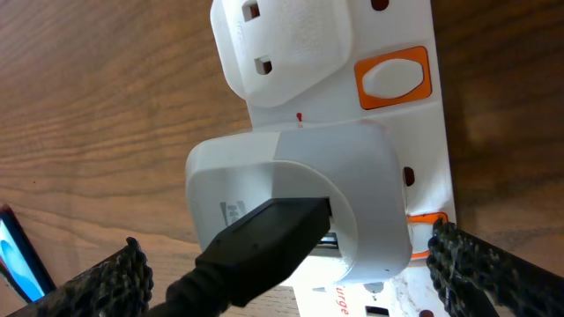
**Question:** What's the range from the camera to the phone? A rough figure will do.
**Answer:** 317 millimeters

**Question:** Before grasping the phone, what lateral and vertical alignment move is needed? A rough figure will do.
**Answer:** left by 281 millimeters, down by 183 millimeters

